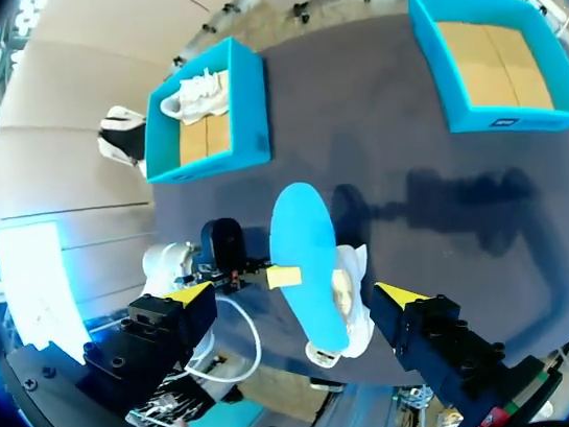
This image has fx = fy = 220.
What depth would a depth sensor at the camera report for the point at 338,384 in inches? 37.3
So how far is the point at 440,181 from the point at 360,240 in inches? 8.2
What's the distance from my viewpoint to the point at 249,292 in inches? 23.7
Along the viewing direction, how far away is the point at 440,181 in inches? 13.7
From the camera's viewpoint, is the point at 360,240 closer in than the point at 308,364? Yep.
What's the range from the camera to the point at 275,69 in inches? 19.2
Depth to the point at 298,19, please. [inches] 45.9
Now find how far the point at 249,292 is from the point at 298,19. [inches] 70.2
